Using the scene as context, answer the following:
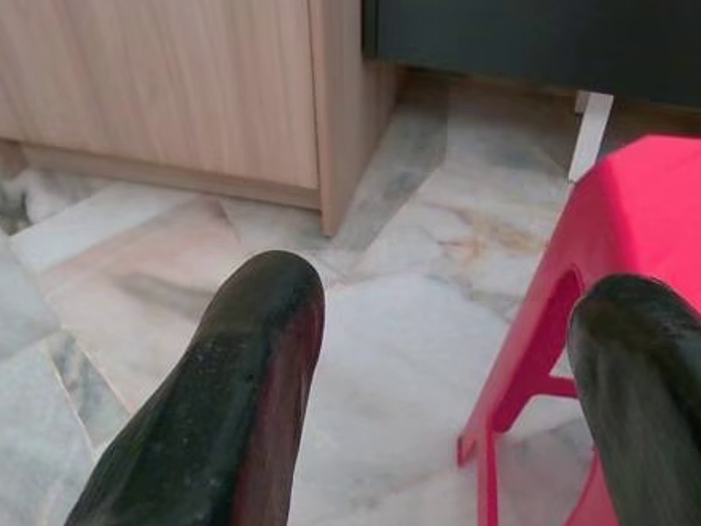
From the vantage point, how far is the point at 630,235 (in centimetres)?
32.1

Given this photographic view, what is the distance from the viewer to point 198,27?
0.80 meters

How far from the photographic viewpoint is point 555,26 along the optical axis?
83.6cm

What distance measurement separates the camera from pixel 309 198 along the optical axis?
3.127 ft

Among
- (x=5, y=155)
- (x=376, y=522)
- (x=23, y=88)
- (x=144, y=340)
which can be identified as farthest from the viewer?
(x=5, y=155)

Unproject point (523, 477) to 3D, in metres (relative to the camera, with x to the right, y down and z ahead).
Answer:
(0.191, 0.238, 0.691)

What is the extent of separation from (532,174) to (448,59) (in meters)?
0.29

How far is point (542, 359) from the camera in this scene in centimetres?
50.9

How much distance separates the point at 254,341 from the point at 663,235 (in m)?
0.30

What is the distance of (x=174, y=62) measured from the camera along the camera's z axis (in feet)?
2.78

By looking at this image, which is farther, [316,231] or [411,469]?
[316,231]

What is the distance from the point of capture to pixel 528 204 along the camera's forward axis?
3.397ft

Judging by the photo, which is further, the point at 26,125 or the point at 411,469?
the point at 26,125

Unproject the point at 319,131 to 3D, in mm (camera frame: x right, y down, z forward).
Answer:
(-41, -174, 855)

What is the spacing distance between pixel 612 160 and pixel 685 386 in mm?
335

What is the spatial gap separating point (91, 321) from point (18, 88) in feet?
1.19

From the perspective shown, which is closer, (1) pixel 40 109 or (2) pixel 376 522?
(2) pixel 376 522

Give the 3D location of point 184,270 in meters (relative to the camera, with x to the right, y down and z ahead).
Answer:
(-0.237, 0.011, 0.931)

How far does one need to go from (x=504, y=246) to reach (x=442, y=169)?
0.21 meters

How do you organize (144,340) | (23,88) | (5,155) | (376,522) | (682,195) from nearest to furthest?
(682,195) → (376,522) → (144,340) → (23,88) → (5,155)

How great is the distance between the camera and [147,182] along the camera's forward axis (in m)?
1.05

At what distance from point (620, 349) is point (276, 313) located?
45 millimetres

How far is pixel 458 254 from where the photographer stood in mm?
949
